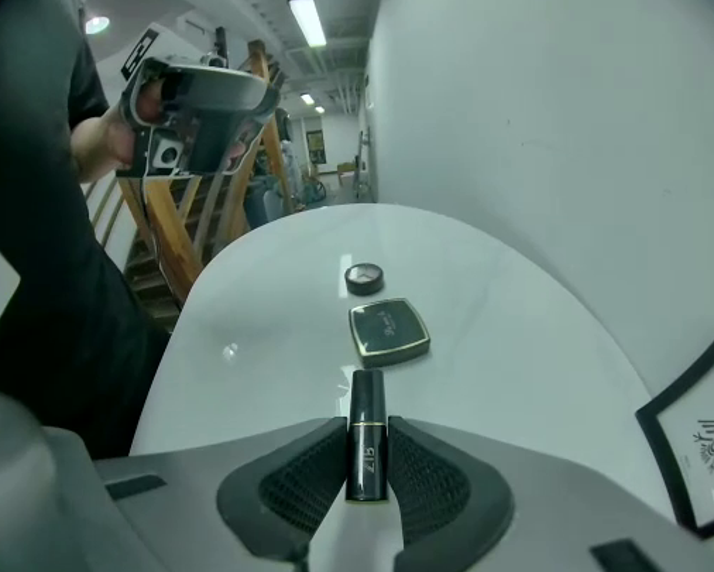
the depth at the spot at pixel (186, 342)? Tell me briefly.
22.4 cm, roughly.
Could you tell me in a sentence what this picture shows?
A gripper holds a small dark cosmetic tube over a glossy white table with a dark square case and a small round container on it, while a person stands at the left holding another device.
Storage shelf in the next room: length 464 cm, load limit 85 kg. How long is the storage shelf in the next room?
464 cm
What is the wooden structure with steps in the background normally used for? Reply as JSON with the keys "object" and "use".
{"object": "staircase", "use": "walking up and down between floors"}
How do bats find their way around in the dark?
Most bats use echolocation, making calls and listening for the echoes.
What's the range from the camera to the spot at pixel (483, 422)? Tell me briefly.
Roughly 12.4 cm.
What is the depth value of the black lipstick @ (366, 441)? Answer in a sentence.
The depth is 9.4 cm.
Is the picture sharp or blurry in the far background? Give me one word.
Blurry
